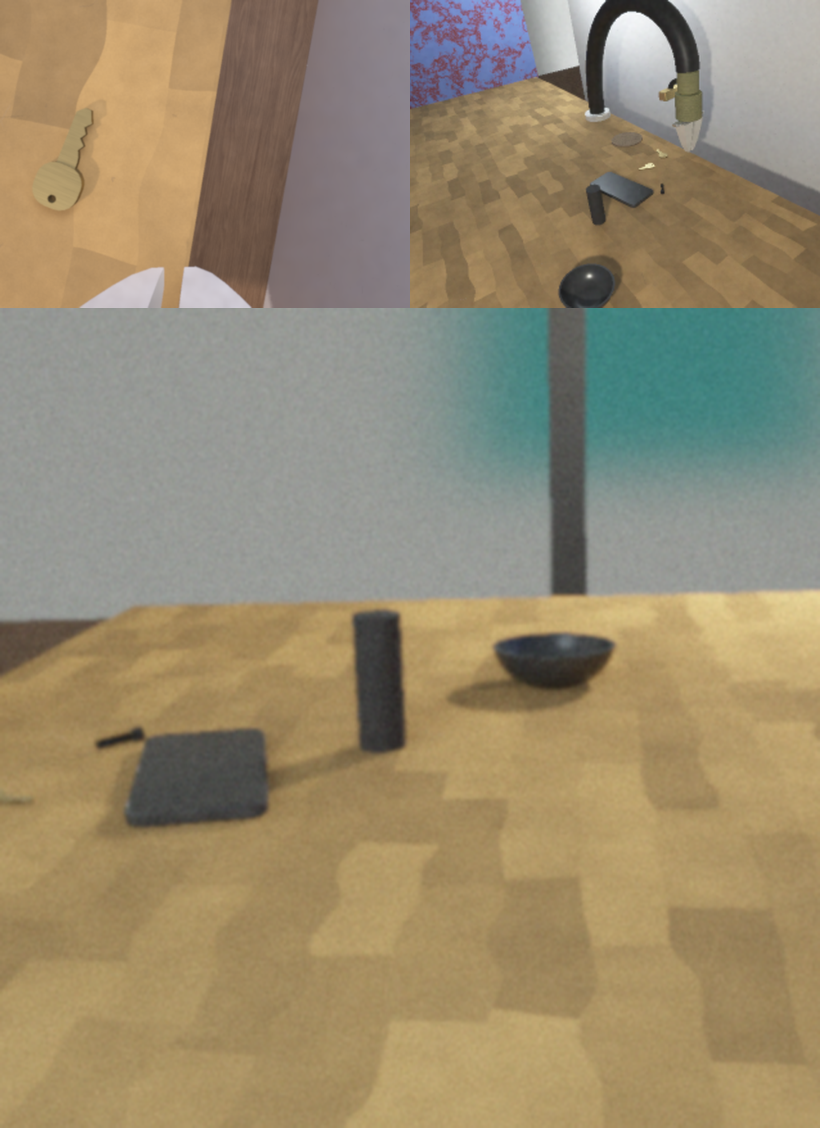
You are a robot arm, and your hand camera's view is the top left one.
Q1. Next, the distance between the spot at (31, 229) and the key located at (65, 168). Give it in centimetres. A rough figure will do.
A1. Roughly 4 centimetres.

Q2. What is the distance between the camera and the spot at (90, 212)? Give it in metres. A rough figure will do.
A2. Roughly 0.14 metres.

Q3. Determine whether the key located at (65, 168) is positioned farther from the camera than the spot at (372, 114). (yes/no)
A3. No.

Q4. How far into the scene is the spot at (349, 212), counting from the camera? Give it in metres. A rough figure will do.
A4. Roughly 0.50 metres.

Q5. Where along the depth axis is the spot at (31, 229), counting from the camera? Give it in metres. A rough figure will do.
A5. Roughly 0.14 metres.

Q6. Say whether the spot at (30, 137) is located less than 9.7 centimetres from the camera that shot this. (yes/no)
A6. No.

